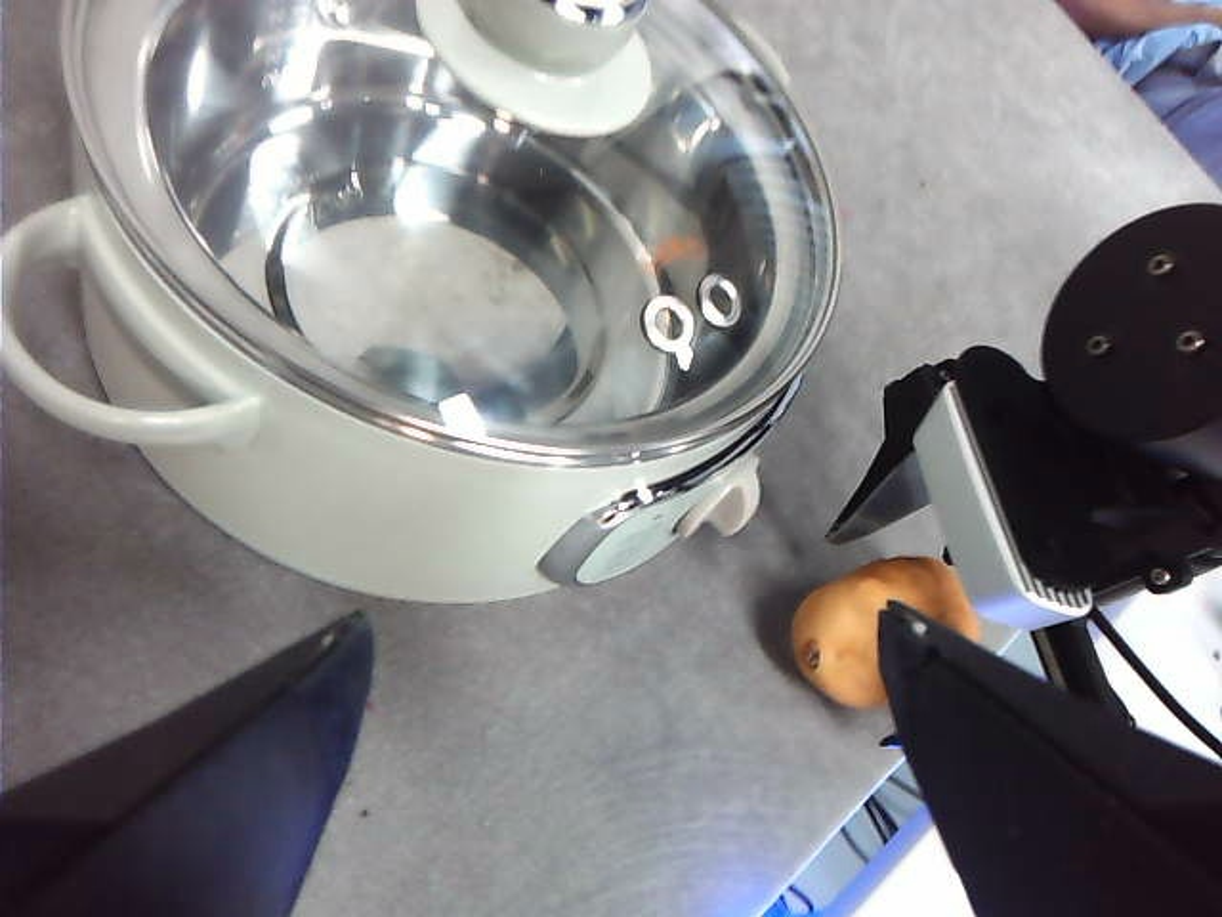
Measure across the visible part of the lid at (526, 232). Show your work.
Actual span ≈ 22.7 cm
Endpoints: (126, 232), (833, 232)
Span in the image = 833 − 126 = 707 px
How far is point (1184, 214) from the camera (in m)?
0.228
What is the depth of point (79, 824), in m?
0.072
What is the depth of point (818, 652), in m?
0.371
